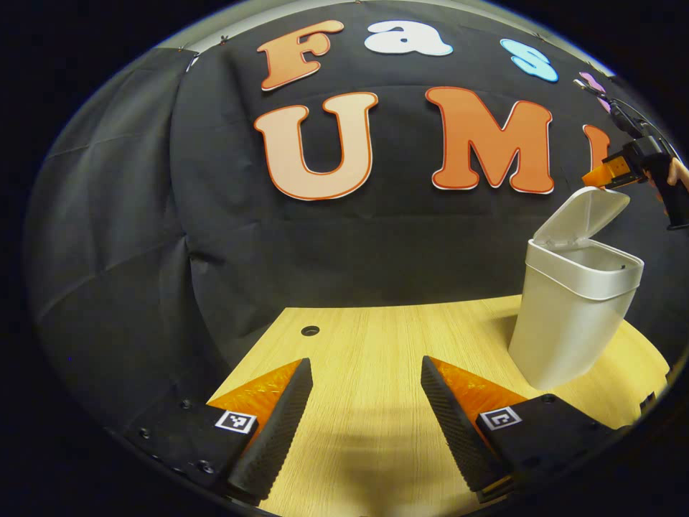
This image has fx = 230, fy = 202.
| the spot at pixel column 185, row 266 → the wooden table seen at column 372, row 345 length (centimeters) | 53 |
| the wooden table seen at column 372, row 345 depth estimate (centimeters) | 53 |
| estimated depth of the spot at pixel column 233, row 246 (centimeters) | 58 |
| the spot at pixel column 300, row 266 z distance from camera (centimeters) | 62 |
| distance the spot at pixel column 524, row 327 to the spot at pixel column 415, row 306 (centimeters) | 35 |
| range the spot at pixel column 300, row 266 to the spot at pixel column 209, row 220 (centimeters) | 29 |
